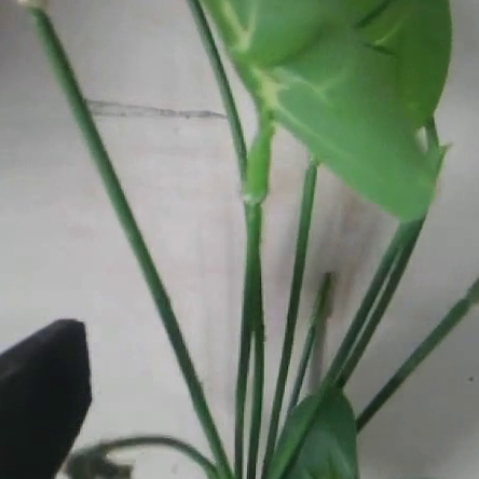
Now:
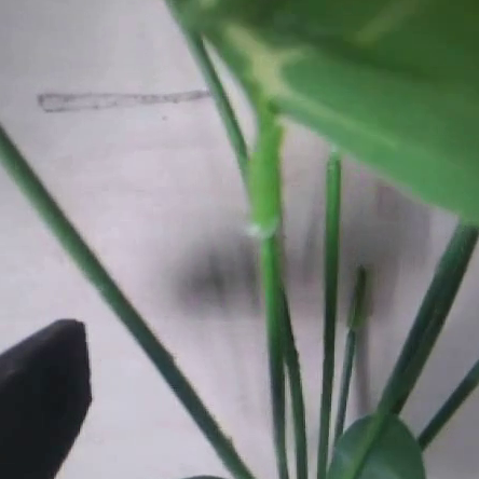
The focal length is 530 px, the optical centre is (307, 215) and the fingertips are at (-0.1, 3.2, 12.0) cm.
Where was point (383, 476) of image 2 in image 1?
[324, 438]
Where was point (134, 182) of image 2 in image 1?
[145, 179]
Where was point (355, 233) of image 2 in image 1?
[323, 247]
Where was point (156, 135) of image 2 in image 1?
[168, 142]
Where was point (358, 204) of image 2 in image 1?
[328, 222]
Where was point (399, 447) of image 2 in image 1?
[340, 413]
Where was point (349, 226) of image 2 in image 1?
[318, 238]
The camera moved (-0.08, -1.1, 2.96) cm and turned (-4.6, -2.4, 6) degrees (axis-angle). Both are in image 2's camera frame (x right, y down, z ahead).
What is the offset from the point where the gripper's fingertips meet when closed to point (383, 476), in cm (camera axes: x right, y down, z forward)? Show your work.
Same point in image 1: (324, 438)
Lens distortion: small
Without the rotation = (324, 438) rotated by (4.6, 2.4, -6) degrees = (366, 386)
Parallax in y = 386 - 476 = -90 px
Pixels from centre = 386 - 215 = 171 px
Depth = (focal length · move down - pixels from centre · move ahead) / parallax = (530 · (-1.1) - 171 · 2.96) / (-90) = (-583 - 506.16) / (-90) = -1089.16 / (-90) = 12.1 cm
Right of the camera = (x - centre x) · depth / focal length = (383 - 307) · 12.1 / 530 = 1.7 cm
Down from the camera = (y - centre y) · depth / focal length = (476 - 215) · 12.1 / 530 = 6.0 cm
From the fingertips = (right, down, depth) - fingertips = (1.7, 6.0, 12.1) - (-0.1, 3.2, 12.0) = (1.8, 2.8, 0.1) cm
Between the fingers? no
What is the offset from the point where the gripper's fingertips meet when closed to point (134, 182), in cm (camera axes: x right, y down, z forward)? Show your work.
Same point in image 1: (145, 179)
Lens distortion: small
Without the rotation = (145, 179) rotated by (4.6, 2.4, -6) degrees = (163, 153)
Parallax in x = 163 - 134 = 29 px
Pixels from centre = 163 - 307 = -144 px
Depth = (focal length · move right - pixels from centre · move ahead) / parallax = (530 · (-0.08) - (-144) · 2.96) / 29 = (-42.4 - (-426.24)) / 29 = 383.84 / 29 = 13.2 cm
Right of the camera = (x - centre x) · depth / focal length = (134 - 307) · 13.2 / 530 = -4.3 cm
Down from the camera = (y - centre y) · depth / focal length = (182 - 215) · 13.2 / 530 = -0.8 cm
From the fingertips = (right, down, depth) - fingertips = (-4.3, -0.8, 13.2) - (-0.1, 3.2, 12.0) = (-4.2, -4.0, 1.2) cm
Between the fingers? no
